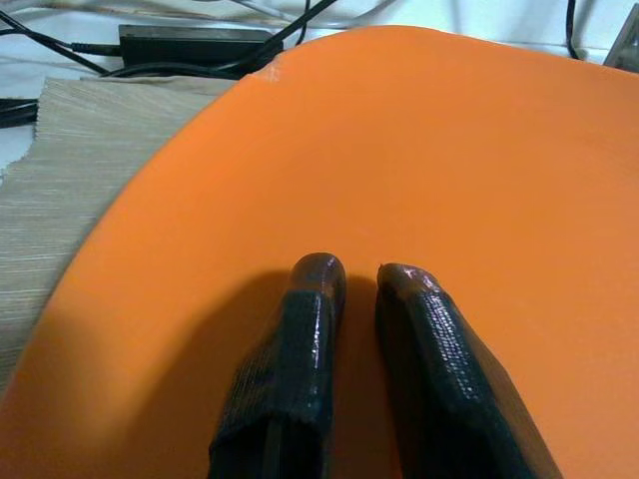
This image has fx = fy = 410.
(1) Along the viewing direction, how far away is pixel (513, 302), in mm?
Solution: 108mm from the camera.
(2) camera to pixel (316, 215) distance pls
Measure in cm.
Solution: The camera is 12.5cm from pixel (316, 215).
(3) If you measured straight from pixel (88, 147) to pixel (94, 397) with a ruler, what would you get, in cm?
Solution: About 17.7cm apart.
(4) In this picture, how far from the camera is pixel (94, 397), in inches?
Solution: About 3.3in.
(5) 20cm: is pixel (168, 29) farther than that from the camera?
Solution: Yes
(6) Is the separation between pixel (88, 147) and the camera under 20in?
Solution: Yes
